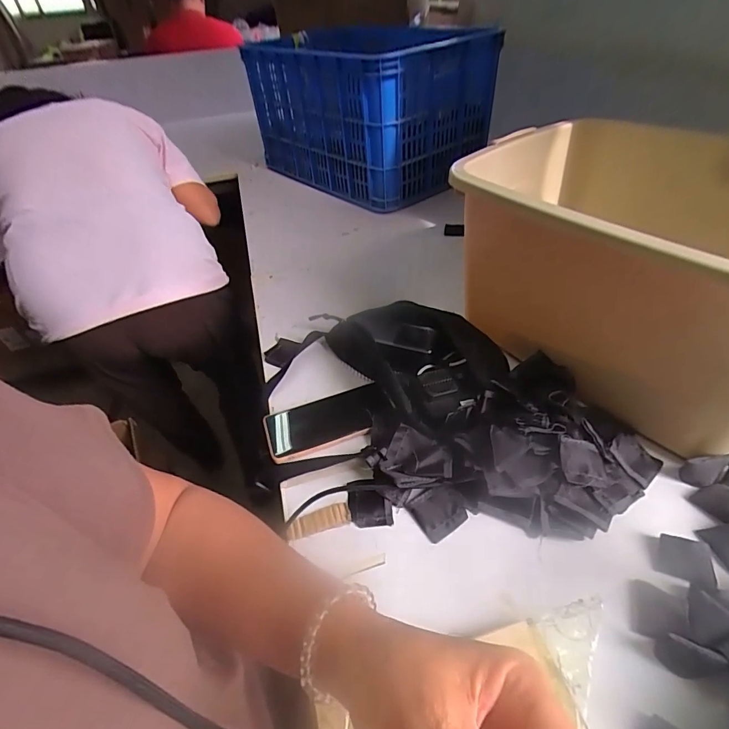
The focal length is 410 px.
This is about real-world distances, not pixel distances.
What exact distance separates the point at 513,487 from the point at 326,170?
1.060 m

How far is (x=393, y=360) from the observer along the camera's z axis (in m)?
0.587

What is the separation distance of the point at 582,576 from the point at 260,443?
948mm

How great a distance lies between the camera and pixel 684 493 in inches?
17.17

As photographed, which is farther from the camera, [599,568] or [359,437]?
[359,437]

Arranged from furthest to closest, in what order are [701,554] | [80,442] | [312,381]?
[312,381] → [701,554] → [80,442]

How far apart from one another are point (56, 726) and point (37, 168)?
985 mm

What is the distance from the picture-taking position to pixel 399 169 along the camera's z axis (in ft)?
3.301

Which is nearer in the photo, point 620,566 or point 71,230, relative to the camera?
point 620,566

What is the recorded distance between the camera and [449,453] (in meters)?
0.451

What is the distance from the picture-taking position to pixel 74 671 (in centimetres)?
15.8

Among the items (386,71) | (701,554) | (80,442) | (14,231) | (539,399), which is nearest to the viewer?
(80,442)

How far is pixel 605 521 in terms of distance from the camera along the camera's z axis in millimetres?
401

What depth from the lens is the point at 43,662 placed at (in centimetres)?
15.4

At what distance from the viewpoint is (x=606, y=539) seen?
0.402 metres

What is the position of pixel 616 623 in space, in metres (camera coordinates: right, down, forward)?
(0.215, 0.221, 0.353)

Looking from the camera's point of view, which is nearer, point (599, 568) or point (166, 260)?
point (599, 568)

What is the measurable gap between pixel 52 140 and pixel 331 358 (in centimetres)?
76.5

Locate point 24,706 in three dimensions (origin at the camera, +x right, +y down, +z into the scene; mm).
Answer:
(-119, 120, 145)

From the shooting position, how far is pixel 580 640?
329 millimetres

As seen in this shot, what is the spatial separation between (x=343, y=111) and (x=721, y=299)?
0.997 metres

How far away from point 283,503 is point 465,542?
0.204 meters

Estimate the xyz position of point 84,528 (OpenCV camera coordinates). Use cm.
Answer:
(-15.7, 9.2, 23.2)
